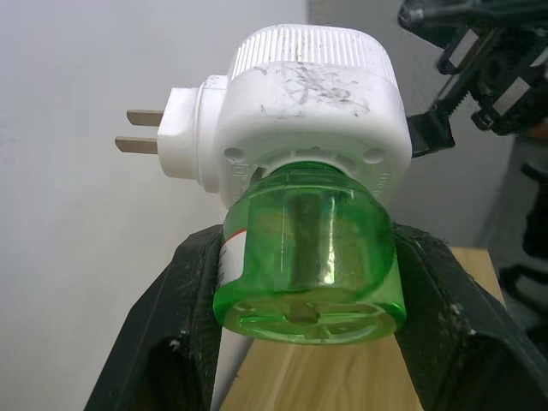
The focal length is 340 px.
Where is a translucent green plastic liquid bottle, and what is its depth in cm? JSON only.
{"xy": [309, 274], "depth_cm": 6.2}
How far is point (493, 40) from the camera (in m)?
0.15
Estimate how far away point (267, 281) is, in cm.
6.3
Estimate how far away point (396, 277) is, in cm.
6.9
